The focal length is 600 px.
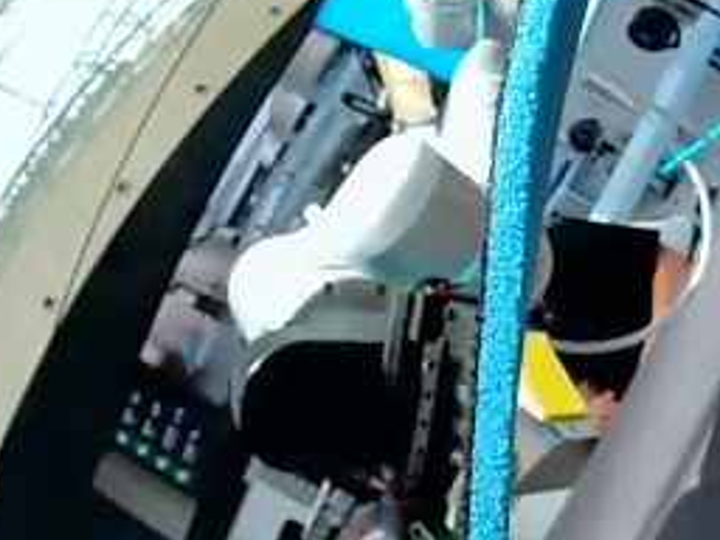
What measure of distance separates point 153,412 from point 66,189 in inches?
93.55

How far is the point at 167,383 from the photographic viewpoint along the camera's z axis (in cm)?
580.2

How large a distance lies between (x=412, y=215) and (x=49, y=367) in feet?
19.59

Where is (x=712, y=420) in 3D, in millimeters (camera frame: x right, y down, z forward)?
(394, 162, 568)

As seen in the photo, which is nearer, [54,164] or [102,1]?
[102,1]

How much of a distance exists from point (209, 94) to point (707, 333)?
5.53m

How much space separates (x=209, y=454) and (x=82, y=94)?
380.3cm

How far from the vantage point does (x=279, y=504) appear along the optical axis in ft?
18.20

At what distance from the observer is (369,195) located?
1.460ft

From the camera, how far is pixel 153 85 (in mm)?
5464

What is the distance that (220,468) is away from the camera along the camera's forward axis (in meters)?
5.63

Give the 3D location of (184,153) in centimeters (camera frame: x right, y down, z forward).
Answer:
(-183.8, -123.4, 591.7)

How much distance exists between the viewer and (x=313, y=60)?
6549mm

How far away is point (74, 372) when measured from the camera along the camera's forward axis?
17.874ft

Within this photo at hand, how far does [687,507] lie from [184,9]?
20.323 feet

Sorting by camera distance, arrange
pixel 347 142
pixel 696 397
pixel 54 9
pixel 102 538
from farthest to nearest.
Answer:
1. pixel 347 142
2. pixel 102 538
3. pixel 54 9
4. pixel 696 397

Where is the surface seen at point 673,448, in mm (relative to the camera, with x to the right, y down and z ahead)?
(378, 212, 626)

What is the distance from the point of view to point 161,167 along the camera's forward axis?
5.50 metres

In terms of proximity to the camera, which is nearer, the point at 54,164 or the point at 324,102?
the point at 54,164

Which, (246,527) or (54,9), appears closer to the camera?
(54,9)

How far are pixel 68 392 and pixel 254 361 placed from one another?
601.1 centimetres

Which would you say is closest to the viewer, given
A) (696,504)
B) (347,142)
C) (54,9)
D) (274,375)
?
(274,375)

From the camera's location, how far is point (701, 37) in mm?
2169
